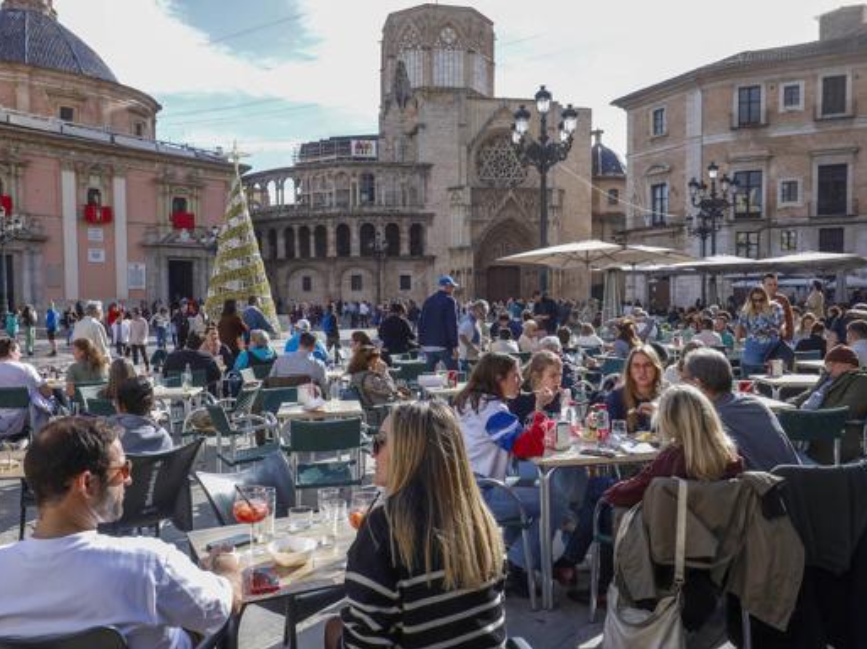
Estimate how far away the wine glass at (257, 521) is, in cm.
300.8
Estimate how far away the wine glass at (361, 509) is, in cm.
306.4
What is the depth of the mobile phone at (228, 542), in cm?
303.8
